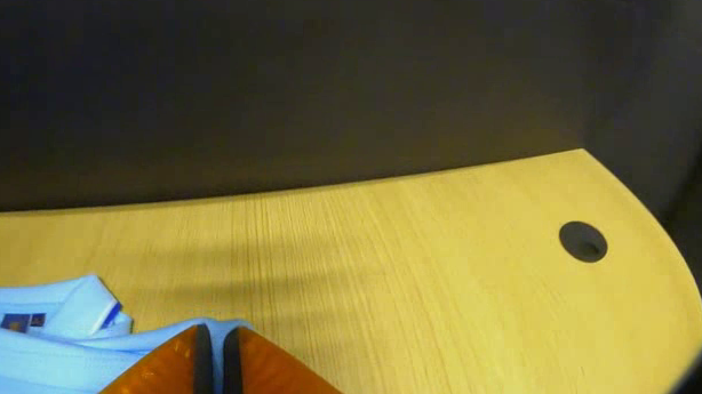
Say whether the spot at pixel (x=512, y=175) is located less than 230 millimetres from the camera that shot this. No.
How far off is the spot at pixel (x=23, y=19) from whoever took this picture? Report lengths in mm. No need to be exact. 121 millimetres.
Q: distance between the collar at (x=39, y=304) and the spot at pixel (x=379, y=181)? Report lengths in mm. No need to be exact. 322 millimetres.
Checking: how far is the collar at (x=39, y=304) from my camera right now? Report lengths in mm. No need to be exact. 195 millimetres.
Taking depth into account, what's the distance between the spot at pixel (x=23, y=19) and the spot at pixel (x=517, y=166)? Report lengths in mm. No need to be exact. 459 millimetres.
For this image, determine the depth of the spot at pixel (x=202, y=39). Report lengths in mm. No need to be exact. 179 millimetres.
How far would I have to move to get from the spot at pixel (x=62, y=332) to the spot at pixel (x=512, y=175) in a straight line? Report lengths in mm. No need to be exact. 432 millimetres.
how far apart the spot at pixel (x=202, y=39) and the spot at pixel (x=470, y=71)
Report lengths in mm. No need to be exact. 195 millimetres.
